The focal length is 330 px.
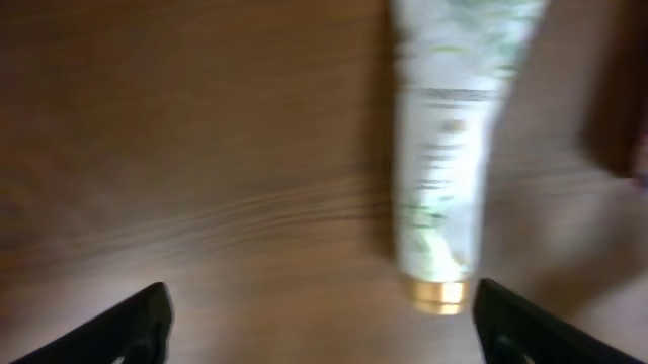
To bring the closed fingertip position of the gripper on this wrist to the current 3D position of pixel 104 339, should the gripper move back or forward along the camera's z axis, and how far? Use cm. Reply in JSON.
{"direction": "back", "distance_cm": 2.7}

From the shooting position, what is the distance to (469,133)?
199 millimetres

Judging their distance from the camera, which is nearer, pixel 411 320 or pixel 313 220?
pixel 313 220

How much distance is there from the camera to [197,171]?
22.2cm

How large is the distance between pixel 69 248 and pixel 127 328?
0.734 feet

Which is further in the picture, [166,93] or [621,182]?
[621,182]

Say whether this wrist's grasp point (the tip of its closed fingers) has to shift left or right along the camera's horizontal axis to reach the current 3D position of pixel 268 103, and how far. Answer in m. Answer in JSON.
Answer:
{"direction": "left", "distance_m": 0.034}

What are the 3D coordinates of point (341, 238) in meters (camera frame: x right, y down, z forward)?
(0.012, 0.042, 0.250)

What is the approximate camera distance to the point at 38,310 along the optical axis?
0.268 m

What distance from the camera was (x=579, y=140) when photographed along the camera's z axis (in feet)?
0.732

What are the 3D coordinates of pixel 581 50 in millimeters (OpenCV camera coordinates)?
(156, -81, 198)

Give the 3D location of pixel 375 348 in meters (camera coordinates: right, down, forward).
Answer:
(0.046, 0.154, 0.304)

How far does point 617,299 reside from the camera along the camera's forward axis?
11.39 inches

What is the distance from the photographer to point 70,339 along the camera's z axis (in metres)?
0.063

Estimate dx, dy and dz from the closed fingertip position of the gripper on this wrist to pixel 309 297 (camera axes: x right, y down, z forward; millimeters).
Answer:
(-13, 62, 179)

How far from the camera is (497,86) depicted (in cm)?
19.7

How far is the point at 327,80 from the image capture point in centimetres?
20.0

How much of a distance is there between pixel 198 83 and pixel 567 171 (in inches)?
10.14

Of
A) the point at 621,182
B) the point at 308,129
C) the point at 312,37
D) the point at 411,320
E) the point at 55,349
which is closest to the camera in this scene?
the point at 55,349

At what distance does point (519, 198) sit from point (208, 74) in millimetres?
231

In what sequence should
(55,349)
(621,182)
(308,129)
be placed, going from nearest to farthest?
(55,349), (308,129), (621,182)

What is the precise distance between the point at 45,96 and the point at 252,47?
0.429 feet

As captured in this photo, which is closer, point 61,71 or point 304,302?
point 61,71

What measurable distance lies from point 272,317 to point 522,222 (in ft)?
0.711

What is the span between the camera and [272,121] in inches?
8.25

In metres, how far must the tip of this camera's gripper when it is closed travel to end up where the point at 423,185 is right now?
0.135

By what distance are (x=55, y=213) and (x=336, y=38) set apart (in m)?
0.228
